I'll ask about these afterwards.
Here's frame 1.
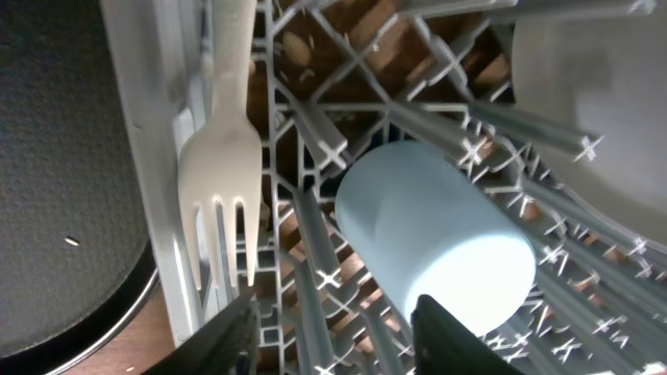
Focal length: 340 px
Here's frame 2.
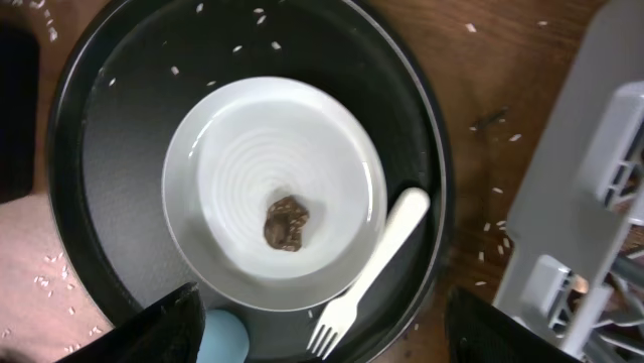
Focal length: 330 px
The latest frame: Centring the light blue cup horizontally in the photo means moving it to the right.
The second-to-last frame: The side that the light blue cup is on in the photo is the right.
